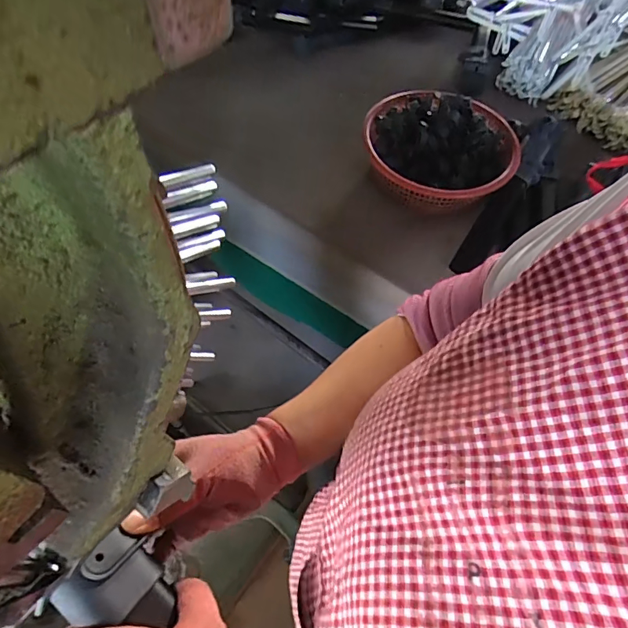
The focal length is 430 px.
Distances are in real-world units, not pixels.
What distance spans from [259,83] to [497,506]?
1.346m

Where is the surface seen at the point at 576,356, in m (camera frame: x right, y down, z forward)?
(0.115, 0.019, 0.191)

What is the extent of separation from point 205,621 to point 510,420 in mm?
225

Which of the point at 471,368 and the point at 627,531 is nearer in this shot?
the point at 627,531

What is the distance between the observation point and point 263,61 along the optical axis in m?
1.211

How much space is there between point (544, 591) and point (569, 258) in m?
0.149

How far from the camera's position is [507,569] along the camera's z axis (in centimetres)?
17.0

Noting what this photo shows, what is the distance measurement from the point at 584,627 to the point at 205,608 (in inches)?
8.93

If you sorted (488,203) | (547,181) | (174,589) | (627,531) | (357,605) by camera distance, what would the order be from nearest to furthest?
(627,531)
(357,605)
(174,589)
(488,203)
(547,181)

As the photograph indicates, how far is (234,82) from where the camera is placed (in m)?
1.264

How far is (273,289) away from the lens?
1.090m

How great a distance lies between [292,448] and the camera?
36.1cm

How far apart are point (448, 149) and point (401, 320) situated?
0.629 metres

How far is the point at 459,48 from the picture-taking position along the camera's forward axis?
3.983 ft

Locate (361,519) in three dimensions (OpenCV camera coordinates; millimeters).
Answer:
(25, 110, 232)

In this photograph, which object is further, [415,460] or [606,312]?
[415,460]

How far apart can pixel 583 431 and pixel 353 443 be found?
0.473 feet

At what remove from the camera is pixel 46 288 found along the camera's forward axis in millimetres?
131

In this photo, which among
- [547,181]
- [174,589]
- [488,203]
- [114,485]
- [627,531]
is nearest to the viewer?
[627,531]

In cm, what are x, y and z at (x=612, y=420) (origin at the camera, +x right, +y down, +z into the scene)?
(11.6, 4.2, 17.0)

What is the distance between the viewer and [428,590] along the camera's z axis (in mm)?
188

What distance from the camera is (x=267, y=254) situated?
1.002 meters

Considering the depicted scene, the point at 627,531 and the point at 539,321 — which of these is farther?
the point at 539,321
